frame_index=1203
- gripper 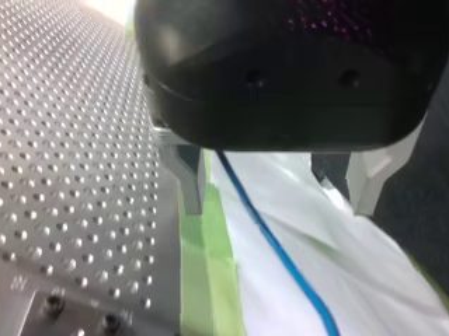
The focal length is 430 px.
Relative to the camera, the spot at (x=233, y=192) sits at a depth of 47cm.
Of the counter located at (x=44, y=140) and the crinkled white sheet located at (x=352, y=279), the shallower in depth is the counter.
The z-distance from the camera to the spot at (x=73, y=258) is 26cm.
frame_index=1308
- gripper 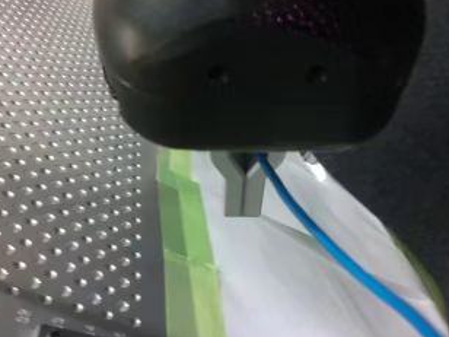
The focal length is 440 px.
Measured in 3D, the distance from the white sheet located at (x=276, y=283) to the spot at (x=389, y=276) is 25cm.
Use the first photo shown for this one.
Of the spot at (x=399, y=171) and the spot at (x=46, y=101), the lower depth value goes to the spot at (x=46, y=101).
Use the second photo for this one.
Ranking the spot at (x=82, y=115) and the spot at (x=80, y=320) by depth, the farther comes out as the spot at (x=82, y=115).
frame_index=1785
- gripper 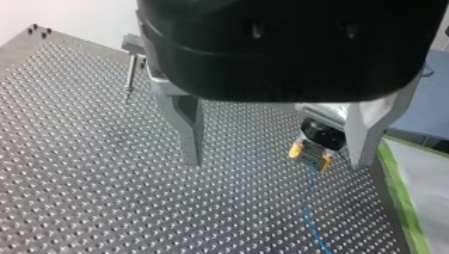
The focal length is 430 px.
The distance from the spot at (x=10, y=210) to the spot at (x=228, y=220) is 28cm.
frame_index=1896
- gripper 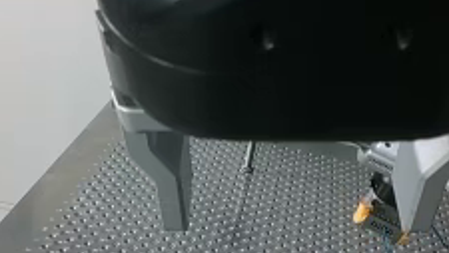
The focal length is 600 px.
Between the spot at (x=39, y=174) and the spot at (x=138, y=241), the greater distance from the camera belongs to the spot at (x=39, y=174).
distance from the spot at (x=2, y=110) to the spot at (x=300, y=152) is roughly 98cm
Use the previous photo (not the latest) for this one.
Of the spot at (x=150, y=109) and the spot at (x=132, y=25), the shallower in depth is the spot at (x=150, y=109).
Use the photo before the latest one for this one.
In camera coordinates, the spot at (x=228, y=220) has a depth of 63cm.
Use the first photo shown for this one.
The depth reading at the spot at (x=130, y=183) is 36cm.
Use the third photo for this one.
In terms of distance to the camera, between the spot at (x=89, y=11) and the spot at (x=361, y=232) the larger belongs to the spot at (x=89, y=11).
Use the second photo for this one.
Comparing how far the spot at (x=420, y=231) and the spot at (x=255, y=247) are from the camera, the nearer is the spot at (x=255, y=247).
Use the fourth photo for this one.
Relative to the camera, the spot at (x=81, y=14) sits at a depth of 148cm.
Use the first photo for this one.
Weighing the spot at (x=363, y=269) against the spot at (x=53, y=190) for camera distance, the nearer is the spot at (x=53, y=190).
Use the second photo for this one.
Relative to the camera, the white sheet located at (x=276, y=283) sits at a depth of 42cm.
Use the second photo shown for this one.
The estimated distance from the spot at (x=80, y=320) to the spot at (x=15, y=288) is 4cm.
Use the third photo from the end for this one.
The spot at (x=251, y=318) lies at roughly 36cm from the camera.
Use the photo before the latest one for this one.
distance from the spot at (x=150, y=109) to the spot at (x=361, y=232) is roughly 44cm
